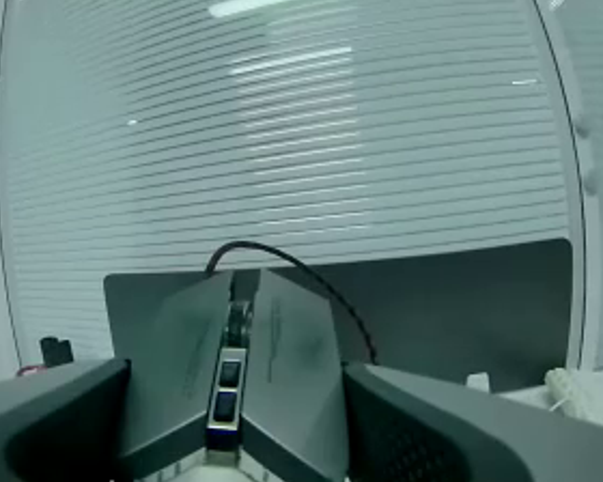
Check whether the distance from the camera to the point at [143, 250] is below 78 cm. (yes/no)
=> yes
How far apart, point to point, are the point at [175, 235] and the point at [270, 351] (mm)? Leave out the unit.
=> 484
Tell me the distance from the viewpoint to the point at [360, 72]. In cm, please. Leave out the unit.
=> 47.8
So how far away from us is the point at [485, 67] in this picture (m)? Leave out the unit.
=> 0.456
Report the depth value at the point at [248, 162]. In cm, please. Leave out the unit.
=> 51.2
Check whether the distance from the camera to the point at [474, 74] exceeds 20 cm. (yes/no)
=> yes
